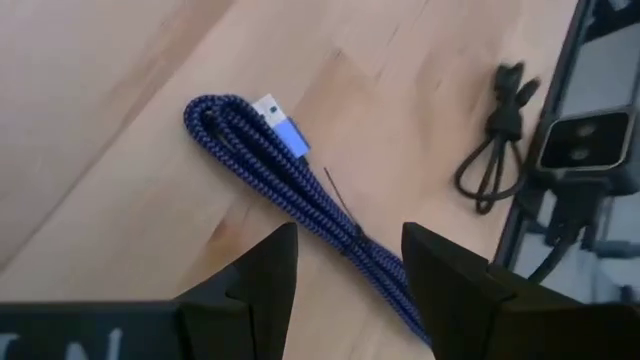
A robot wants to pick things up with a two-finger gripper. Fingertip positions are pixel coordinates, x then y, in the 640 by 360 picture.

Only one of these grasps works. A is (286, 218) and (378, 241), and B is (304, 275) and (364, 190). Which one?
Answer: B

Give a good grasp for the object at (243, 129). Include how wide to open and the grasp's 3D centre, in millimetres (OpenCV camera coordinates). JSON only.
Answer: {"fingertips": [[295, 257], [346, 187]], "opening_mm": 39, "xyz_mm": [0, 16, 143]}

